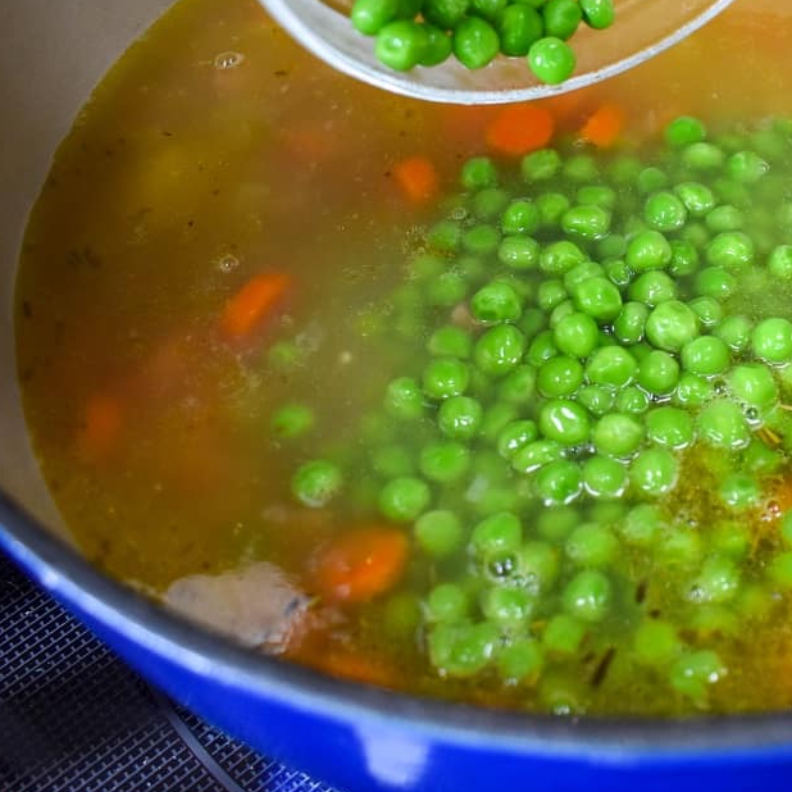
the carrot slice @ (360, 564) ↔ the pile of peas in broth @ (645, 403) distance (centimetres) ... 5.7
